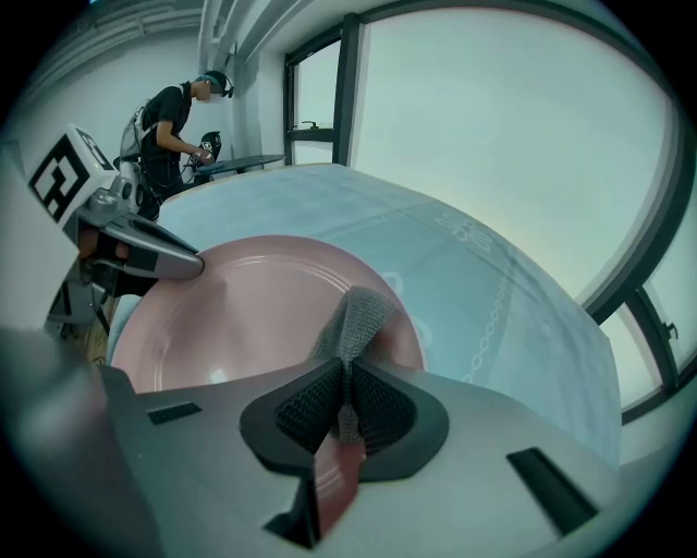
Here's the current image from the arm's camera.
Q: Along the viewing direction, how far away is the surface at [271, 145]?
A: 132.4 centimetres or so.
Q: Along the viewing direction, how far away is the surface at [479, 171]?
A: 52.0 centimetres or so.
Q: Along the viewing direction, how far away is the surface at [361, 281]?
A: 16.1 centimetres or so.
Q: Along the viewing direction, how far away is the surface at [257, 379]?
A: 6.6 centimetres or so.
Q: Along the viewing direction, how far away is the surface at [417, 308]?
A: 16.9 centimetres or so.
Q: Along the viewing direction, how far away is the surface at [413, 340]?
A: 12.8 centimetres or so.
